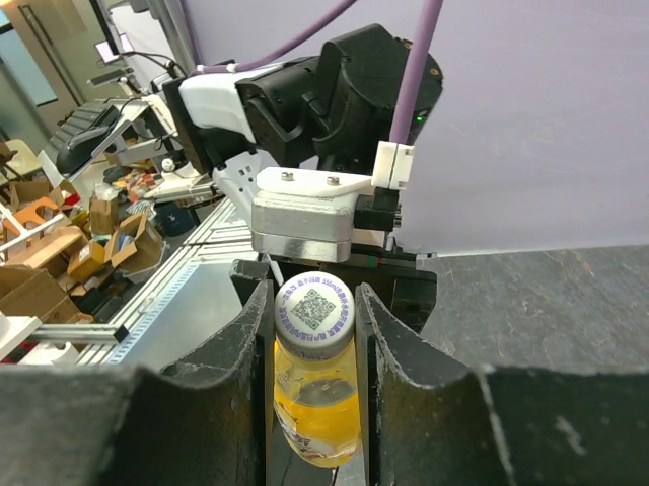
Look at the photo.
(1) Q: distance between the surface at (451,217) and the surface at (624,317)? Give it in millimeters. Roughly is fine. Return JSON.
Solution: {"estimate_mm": 324}
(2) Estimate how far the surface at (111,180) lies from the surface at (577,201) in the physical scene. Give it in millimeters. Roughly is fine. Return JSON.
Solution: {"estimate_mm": 4568}
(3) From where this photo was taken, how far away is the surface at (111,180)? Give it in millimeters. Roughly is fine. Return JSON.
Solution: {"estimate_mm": 4284}
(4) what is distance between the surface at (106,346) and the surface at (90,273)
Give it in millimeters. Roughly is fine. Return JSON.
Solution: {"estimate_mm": 1986}
